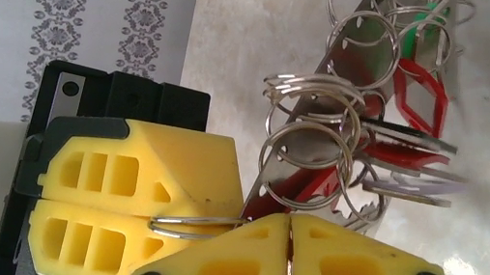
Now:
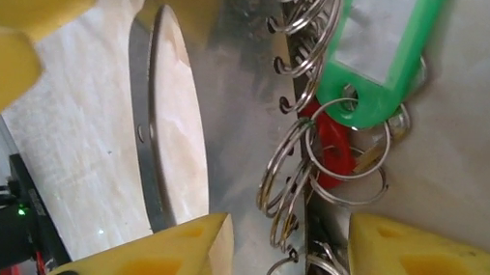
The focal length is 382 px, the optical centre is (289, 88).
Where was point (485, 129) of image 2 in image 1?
out of view
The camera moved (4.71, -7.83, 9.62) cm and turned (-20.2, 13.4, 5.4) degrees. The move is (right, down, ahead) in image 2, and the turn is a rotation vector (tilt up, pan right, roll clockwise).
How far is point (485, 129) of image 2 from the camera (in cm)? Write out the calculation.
Match in image 1: out of view, so can't triangulate
Depth by eye ≈ 6.9 cm
